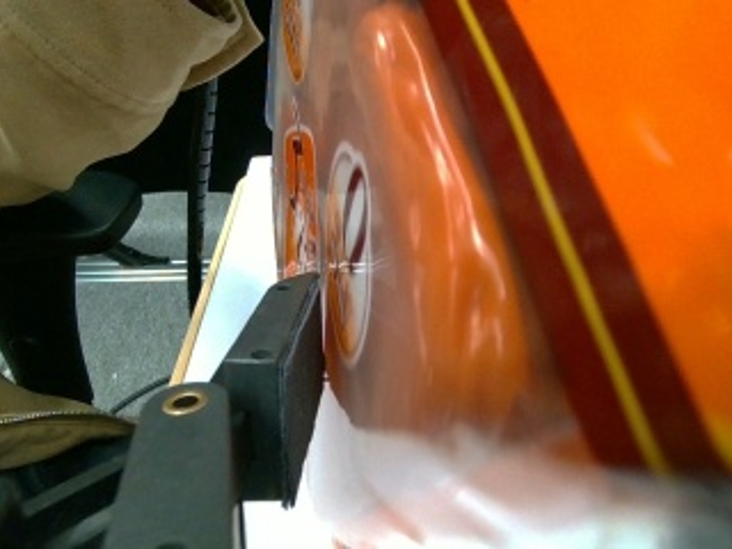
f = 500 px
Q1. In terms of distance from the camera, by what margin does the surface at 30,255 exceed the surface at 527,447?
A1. Estimated 302 millimeters.

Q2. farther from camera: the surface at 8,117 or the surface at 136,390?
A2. I'd go with the surface at 136,390.

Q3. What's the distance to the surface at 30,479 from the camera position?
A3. Estimated at 310 millimeters.

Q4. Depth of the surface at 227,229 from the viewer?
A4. The depth is 371 millimeters.

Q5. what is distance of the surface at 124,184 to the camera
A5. It's about 404 millimeters away.

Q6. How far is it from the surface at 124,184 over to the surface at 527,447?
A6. Roughly 416 millimeters in a straight line.

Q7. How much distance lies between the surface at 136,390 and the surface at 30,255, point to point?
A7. ~823 millimeters

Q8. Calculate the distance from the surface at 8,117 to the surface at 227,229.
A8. About 159 millimeters apart.

